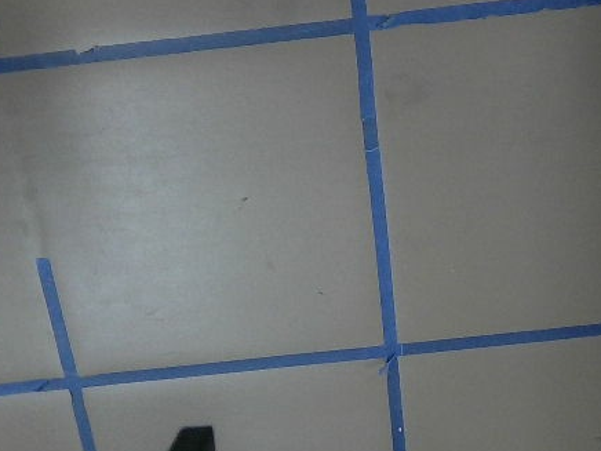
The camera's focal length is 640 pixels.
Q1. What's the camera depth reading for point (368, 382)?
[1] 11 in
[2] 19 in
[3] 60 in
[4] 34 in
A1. 2

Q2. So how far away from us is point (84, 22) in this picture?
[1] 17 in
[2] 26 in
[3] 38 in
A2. 1

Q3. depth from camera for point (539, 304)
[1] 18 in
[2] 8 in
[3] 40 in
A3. 1

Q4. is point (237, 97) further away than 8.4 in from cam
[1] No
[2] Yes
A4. 2

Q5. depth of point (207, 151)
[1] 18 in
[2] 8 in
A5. 1

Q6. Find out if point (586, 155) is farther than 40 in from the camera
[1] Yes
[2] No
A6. 2

